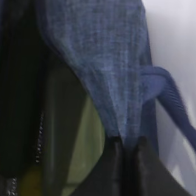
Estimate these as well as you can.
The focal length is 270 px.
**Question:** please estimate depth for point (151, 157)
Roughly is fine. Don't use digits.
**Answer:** Four inches

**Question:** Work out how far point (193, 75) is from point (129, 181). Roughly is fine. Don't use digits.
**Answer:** Five inches

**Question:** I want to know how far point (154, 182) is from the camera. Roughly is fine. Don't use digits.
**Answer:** Three inches

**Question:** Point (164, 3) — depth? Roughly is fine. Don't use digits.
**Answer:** Ten inches

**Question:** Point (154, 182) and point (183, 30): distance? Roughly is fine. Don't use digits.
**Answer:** Seven inches

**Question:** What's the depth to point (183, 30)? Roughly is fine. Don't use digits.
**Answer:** Nine inches

